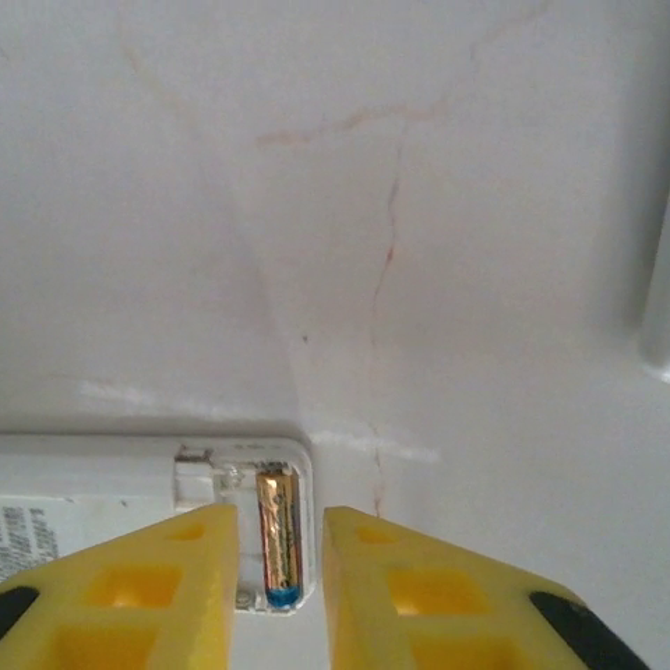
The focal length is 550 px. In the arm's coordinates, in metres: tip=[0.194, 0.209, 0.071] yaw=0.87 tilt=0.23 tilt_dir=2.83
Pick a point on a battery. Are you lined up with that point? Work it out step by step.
Battery: pixel (277, 549)
Going straight down, the gripper lands at: (299, 400)
Gap right in the picture ~ -0.004 m
Gap up in the picture ~ -0.040 m
Picture right, in the arm's axes = (cos(yaw), sin(yaw)) = (cos(0.87), sin(0.87)) = (0.645, 0.764)
Picture up, in the arm's axes = (-sin(yaw), cos(yaw)) = (-0.764, 0.645)
Move = gap right * picture right + gap up * picture up = -0.004 * (0.645, 0.764) + (-0.040) * (-0.764, 0.645) = (0.028, -0.029) m
Target = tip + move = (0.194, 0.209) + (0.028, -0.029) = (0.222, 0.180) m
Length of the move = sqrt(0.028**2 + (-0.029)**2) = 0.040 m
Lined up (within 0.02 m)? 0.040 >= 0.02, so no
